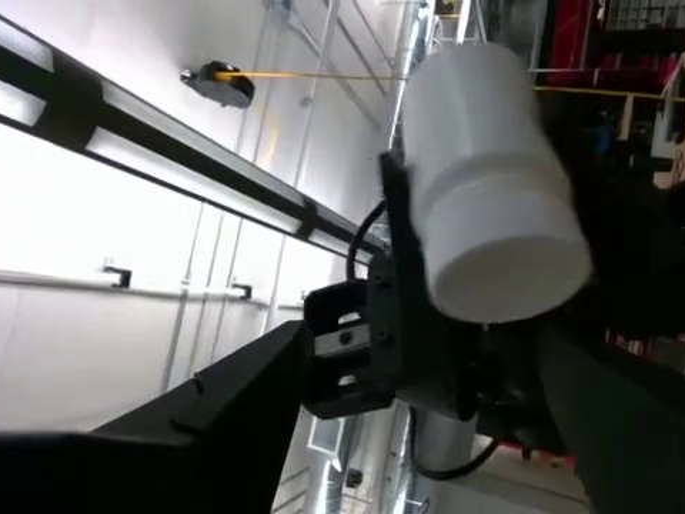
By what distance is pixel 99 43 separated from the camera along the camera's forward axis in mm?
1902

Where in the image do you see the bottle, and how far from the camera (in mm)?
(494,179), 94 mm

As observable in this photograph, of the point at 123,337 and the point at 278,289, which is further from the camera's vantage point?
the point at 278,289

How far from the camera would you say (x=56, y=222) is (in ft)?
6.198

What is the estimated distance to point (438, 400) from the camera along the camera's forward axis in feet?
0.533

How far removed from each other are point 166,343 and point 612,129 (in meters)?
4.036

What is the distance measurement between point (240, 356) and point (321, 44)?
11.202ft

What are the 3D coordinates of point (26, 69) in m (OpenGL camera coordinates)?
(-0.705, 0.420, -1.075)

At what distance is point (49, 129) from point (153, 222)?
113.7 cm

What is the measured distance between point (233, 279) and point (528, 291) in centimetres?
289.4

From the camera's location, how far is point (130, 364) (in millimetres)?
2350

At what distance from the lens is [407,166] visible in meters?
0.119

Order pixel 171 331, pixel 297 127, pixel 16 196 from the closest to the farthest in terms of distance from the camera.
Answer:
1. pixel 16 196
2. pixel 171 331
3. pixel 297 127

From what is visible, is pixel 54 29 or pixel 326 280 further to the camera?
pixel 326 280

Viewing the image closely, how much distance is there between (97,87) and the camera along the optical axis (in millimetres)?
1232

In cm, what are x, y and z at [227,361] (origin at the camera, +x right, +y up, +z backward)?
(-2.0, -1.8, -8.1)

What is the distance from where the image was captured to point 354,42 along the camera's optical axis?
11.700 ft

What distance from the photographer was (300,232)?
6.764ft
